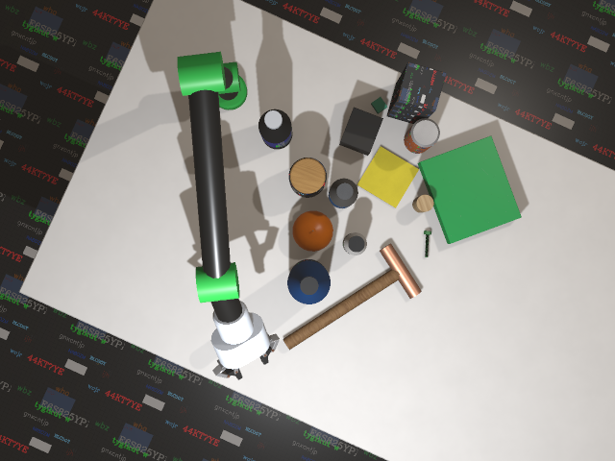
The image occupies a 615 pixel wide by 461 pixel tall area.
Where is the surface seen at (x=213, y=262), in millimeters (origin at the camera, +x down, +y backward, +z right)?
(47, -1405, -135)

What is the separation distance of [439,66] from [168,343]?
1.213 m

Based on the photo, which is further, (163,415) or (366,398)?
(163,415)

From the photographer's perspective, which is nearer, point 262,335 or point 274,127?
point 262,335

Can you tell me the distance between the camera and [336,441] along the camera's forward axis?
2.666 metres

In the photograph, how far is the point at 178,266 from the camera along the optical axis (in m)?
1.890

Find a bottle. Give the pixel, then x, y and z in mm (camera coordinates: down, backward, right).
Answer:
(276, 129), at (-176, -1687, -54)

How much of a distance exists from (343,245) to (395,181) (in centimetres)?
16.6

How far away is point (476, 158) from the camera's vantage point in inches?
72.80

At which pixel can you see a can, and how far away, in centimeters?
(422,135), 175.9 centimeters

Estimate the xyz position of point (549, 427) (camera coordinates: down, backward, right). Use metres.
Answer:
(0.383, -1.888, 0.469)

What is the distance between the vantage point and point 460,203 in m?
1.848

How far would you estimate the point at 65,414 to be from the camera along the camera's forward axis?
2665 millimetres

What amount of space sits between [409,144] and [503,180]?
0.633 feet

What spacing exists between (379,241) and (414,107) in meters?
0.312

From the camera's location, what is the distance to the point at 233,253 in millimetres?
1890

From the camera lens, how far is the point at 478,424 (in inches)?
74.33

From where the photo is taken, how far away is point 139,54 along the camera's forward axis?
1.894 m

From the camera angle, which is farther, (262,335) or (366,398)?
(366,398)
